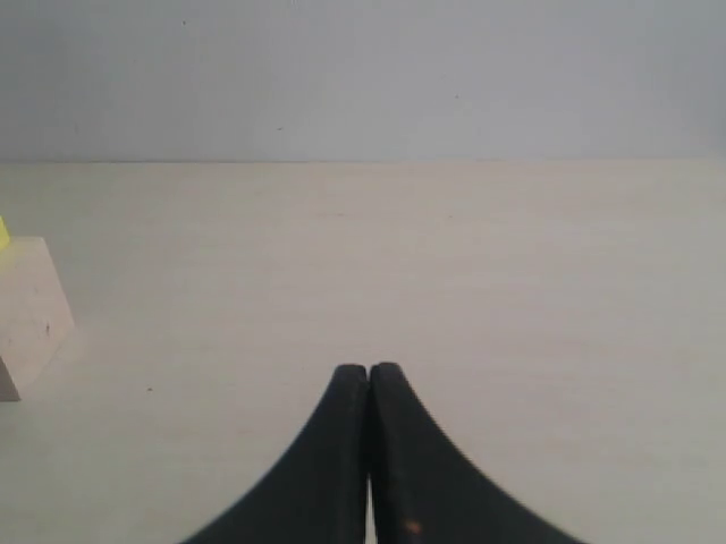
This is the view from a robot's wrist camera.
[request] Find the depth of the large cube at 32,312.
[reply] Depth: 0.377 meters.
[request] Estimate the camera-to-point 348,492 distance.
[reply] 0.072 meters.
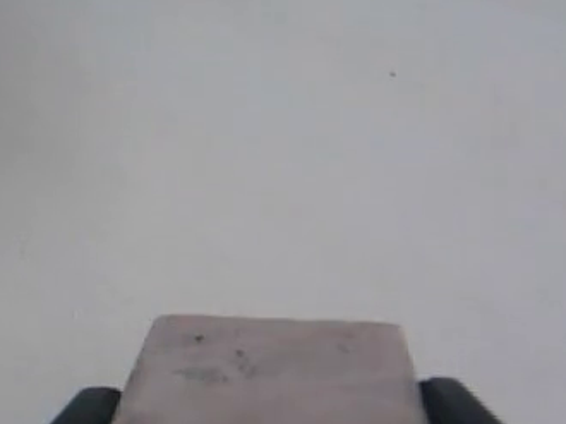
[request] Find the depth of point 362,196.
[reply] Depth: 0.228 meters.
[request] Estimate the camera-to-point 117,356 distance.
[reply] 0.228 meters.
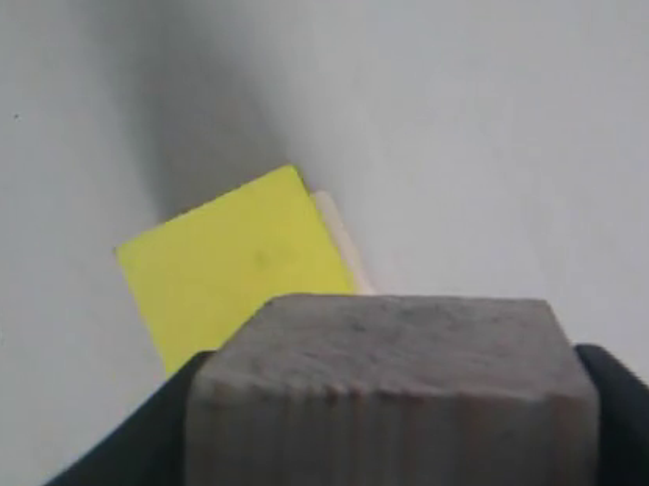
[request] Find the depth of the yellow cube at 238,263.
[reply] Depth: 0.243 meters.
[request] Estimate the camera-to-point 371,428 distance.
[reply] 0.089 meters.
